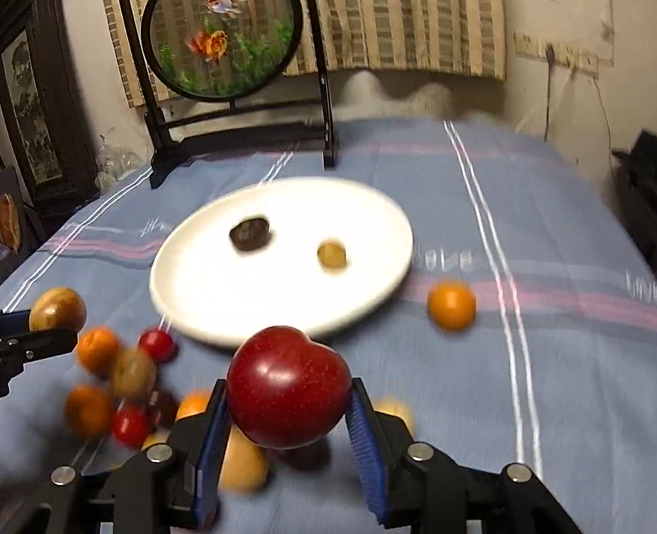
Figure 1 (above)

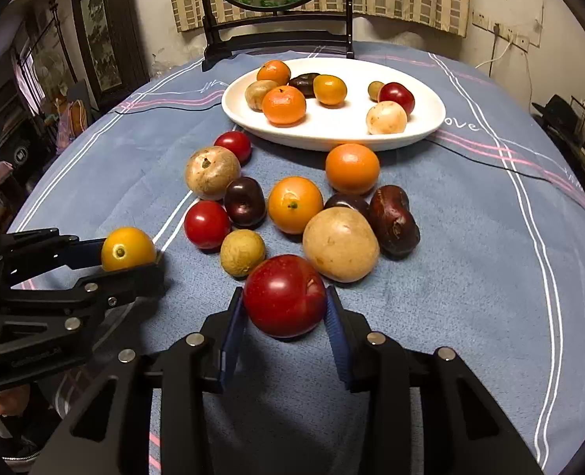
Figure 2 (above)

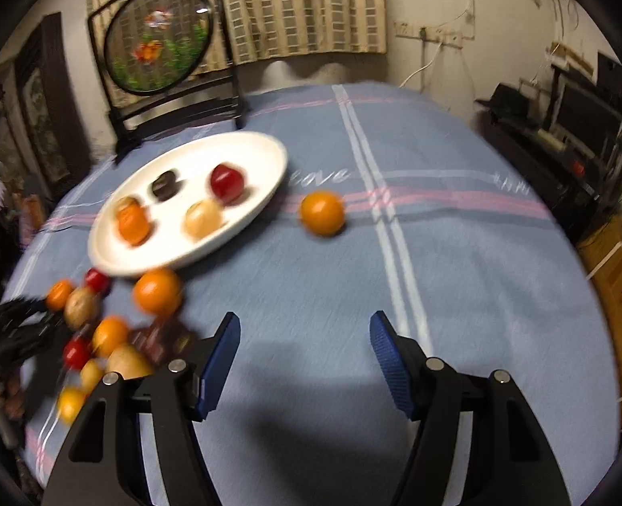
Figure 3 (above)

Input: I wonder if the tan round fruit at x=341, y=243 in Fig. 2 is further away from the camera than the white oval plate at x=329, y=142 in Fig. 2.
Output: no
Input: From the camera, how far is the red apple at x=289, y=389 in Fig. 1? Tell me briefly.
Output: I'd say 9.5 centimeters.
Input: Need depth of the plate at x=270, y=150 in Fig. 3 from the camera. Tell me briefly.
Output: That's 27.6 centimeters.
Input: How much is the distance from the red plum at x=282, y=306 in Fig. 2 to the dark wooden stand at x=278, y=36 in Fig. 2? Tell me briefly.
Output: Close to 60.0 centimeters.
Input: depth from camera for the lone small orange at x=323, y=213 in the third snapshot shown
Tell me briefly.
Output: The depth is 19.3 centimeters.
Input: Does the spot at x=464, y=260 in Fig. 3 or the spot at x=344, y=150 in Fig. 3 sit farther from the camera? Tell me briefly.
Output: The spot at x=344, y=150 in Fig. 3, it's more distant.
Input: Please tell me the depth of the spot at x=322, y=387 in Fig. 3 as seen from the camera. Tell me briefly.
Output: Close to 12.9 centimeters.
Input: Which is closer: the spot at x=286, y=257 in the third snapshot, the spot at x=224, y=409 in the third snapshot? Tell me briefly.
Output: The spot at x=224, y=409 in the third snapshot is closer.
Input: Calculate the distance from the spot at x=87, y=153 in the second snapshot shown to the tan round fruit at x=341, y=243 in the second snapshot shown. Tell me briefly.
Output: About 41.9 centimeters.
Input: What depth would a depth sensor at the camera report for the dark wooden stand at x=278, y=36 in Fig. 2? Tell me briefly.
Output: Maybe 42.2 centimeters.
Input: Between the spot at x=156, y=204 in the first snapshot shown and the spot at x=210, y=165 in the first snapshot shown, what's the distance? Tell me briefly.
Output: My estimate is 13.5 centimeters.
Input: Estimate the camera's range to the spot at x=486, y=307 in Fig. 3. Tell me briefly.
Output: About 14.3 centimeters from the camera.
